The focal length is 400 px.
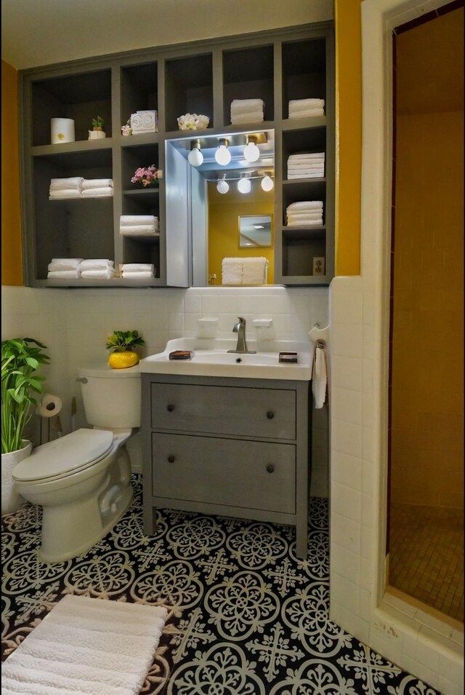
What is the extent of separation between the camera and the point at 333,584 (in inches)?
59.5

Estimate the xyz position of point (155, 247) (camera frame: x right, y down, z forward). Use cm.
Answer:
(-49, -63, 250)

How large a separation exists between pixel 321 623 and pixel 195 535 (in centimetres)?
77

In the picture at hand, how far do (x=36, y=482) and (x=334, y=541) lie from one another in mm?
1282

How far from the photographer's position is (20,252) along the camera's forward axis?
2.34m

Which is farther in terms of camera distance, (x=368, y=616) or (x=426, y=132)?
(x=368, y=616)

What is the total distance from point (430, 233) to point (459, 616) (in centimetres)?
97

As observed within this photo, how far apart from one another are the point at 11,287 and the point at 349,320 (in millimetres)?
1903

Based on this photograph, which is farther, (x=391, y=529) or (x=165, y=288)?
(x=165, y=288)

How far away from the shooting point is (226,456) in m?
1.94

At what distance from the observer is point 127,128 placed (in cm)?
217

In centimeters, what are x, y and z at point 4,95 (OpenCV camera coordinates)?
(-123, -136, 215)

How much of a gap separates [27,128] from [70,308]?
3.49ft

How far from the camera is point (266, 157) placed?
228 cm

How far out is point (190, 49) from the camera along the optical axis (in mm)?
2031

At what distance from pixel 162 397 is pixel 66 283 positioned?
0.91 m

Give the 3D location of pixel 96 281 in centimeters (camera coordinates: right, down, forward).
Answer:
(-76, -37, 223)

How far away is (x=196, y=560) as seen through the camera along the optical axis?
74.3 inches

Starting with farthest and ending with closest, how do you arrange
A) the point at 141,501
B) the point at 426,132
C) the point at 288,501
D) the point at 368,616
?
the point at 141,501 → the point at 288,501 → the point at 368,616 → the point at 426,132

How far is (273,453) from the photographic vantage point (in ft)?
6.17

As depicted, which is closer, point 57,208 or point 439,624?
point 439,624

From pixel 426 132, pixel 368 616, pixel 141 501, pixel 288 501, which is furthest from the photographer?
pixel 141 501

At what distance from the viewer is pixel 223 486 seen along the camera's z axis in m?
1.95
